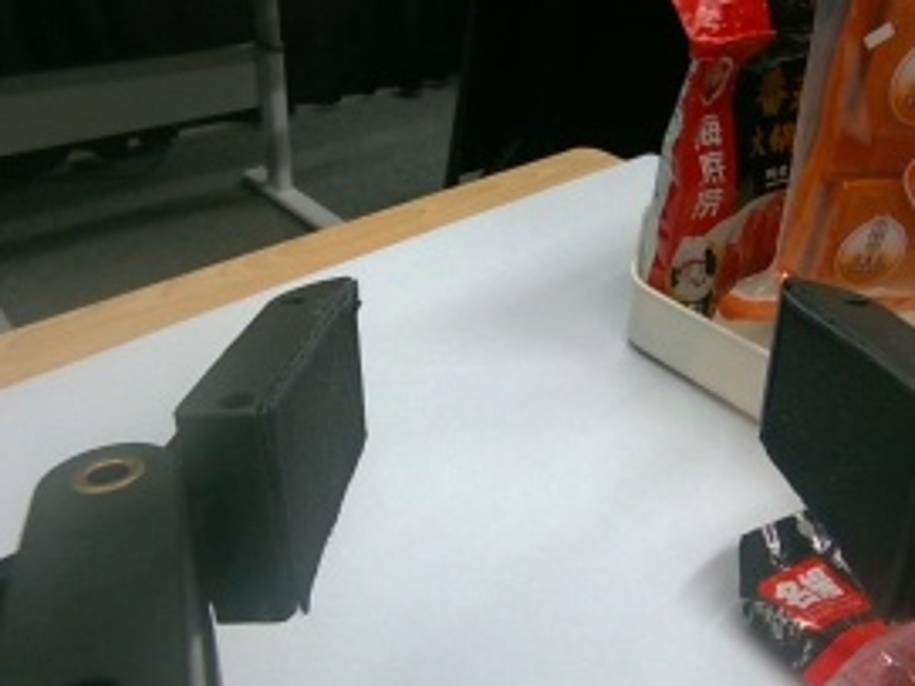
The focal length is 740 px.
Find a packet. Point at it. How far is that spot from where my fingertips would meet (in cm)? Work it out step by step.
Where the fingertips would meet: pixel (551, 334), depth ≈ 10.8 cm
Packet: pixel (815, 623), depth ≈ 29.9 cm
Ahead = object depth - fingertip depth = 29.9 - 10.8 = 19.1 cm
Right of the fingertips ≈ 11.7 cm
Down from the fingertips ≈ 11.0 cm
Straight-line distance = √(ahead² + right² + down²) = √(19.1² + 11.7² + 11.0²) = 25.0 cm
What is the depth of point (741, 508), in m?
0.370
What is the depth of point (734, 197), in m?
0.417
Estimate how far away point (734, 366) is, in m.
0.408
